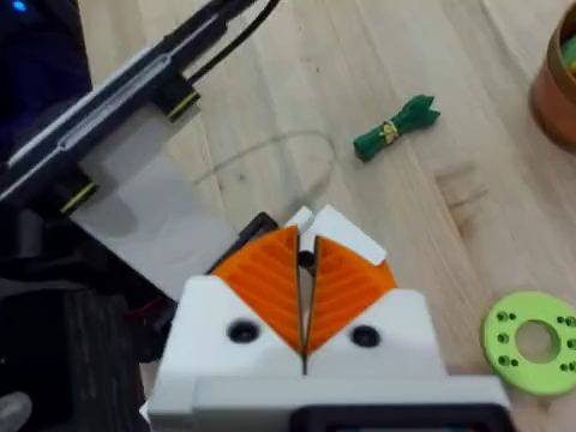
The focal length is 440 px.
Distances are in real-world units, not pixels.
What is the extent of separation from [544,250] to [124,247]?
0.394m

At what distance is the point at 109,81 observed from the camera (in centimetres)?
18.8

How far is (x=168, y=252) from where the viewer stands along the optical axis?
0.246 meters

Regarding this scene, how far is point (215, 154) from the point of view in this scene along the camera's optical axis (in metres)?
0.525

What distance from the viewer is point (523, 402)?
397 millimetres

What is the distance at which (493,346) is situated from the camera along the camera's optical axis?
39.7 cm

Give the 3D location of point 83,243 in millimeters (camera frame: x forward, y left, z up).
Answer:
(299, 139, -18)

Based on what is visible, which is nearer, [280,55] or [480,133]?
[480,133]

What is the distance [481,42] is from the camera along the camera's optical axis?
0.507 metres

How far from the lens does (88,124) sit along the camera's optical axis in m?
0.182

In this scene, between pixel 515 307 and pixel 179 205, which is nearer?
pixel 179 205

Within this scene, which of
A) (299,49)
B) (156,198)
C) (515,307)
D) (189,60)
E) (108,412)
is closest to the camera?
(189,60)

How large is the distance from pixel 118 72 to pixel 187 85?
0.099 ft

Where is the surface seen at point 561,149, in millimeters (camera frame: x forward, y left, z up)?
(457, -287, 70)

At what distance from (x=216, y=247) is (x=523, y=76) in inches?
16.41

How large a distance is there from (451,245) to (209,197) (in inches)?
10.67

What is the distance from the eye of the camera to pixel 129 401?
143.4 cm

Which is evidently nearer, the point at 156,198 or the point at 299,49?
the point at 156,198

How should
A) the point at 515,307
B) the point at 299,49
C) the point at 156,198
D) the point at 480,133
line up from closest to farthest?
1. the point at 156,198
2. the point at 515,307
3. the point at 480,133
4. the point at 299,49

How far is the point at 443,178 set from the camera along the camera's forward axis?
46.8 centimetres

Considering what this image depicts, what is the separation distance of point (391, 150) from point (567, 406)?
0.964 feet

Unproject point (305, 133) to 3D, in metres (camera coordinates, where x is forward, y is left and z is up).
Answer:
(0.512, -0.020, 0.096)

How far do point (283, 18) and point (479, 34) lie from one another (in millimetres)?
240
